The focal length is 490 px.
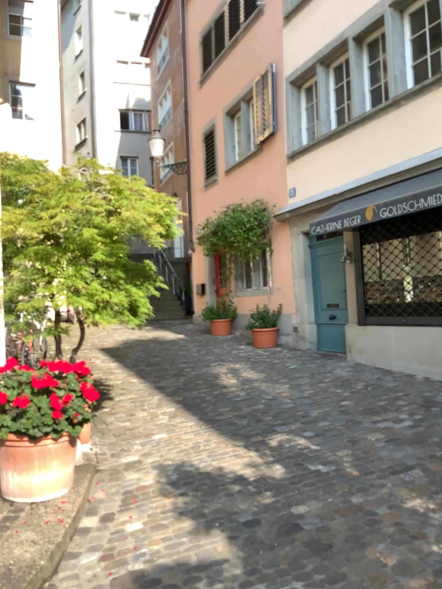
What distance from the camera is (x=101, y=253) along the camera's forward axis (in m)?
3.58

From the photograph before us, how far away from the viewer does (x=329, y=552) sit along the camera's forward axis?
2.43 m

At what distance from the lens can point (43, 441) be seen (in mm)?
2936

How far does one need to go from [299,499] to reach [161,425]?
1.97 meters

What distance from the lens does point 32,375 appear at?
116 inches

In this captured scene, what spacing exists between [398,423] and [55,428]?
295 centimetres

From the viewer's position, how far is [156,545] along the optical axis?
8.47ft

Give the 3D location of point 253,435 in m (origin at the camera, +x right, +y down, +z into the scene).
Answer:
(0.28, 1.25, 4.29)

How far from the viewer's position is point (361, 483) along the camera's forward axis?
318 cm

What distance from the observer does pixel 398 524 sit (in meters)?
2.67

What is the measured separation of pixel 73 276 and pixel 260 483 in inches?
77.1

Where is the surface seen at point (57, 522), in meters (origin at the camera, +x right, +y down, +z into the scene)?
(-0.91, 1.27, 2.70)

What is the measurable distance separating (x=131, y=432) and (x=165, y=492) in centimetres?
134

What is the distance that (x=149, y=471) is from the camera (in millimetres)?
3564

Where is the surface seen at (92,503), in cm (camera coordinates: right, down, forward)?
(-82, 133, 308)

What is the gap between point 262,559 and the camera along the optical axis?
2.40 metres
